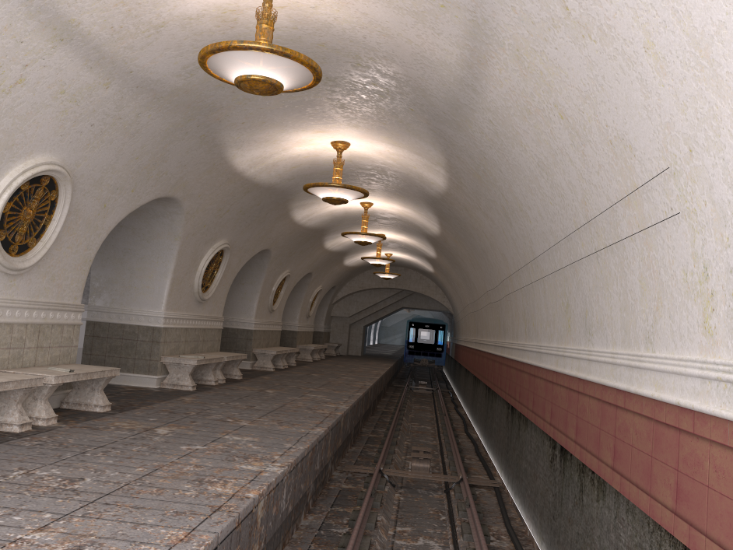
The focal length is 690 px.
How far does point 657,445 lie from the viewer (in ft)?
13.1

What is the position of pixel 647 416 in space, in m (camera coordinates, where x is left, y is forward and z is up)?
(-1.70, 4.18, -0.85)

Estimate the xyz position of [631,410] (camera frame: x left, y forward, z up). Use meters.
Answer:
(-1.72, 4.51, -0.88)

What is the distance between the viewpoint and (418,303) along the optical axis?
3181 cm

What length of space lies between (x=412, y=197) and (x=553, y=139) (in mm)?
8044

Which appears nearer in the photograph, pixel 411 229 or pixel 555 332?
pixel 555 332

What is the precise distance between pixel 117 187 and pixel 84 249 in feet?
2.75

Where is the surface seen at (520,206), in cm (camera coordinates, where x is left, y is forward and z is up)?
(-168, 752, 75)

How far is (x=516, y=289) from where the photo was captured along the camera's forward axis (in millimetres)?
9839

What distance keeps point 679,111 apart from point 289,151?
8.00 meters

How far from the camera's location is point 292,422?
28.1 feet

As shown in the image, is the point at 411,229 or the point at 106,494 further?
the point at 411,229

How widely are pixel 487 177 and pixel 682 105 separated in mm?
4995

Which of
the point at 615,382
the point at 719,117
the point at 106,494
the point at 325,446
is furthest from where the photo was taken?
the point at 325,446

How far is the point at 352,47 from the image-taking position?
6764mm

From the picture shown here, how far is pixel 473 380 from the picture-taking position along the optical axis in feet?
63.7

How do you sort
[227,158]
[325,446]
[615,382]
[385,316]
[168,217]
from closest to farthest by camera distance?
[615,382]
[325,446]
[227,158]
[168,217]
[385,316]

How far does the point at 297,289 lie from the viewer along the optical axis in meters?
22.9

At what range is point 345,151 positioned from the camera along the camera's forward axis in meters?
11.0

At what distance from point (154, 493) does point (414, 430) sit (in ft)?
42.2

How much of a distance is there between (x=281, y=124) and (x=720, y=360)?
7.28 meters

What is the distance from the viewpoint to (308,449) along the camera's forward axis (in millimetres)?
7027

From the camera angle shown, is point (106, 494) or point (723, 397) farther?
point (106, 494)
